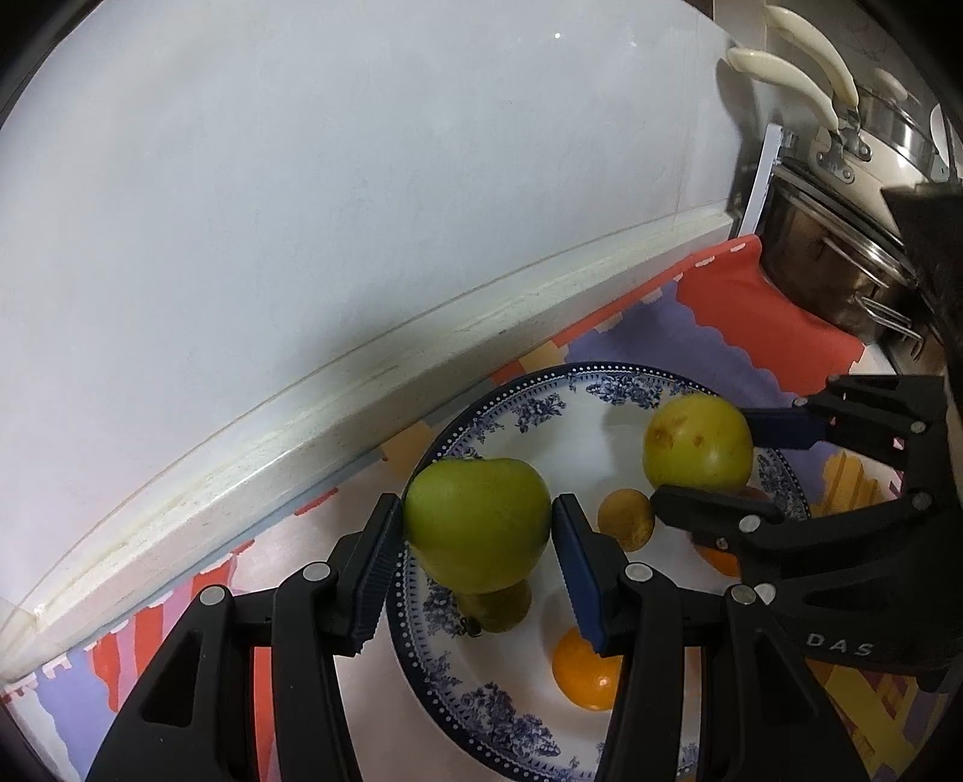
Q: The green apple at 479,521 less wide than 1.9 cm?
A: No
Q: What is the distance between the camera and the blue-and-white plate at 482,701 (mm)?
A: 110
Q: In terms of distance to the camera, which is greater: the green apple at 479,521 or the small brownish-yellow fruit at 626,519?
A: small brownish-yellow fruit
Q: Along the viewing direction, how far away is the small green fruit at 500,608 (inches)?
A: 4.9
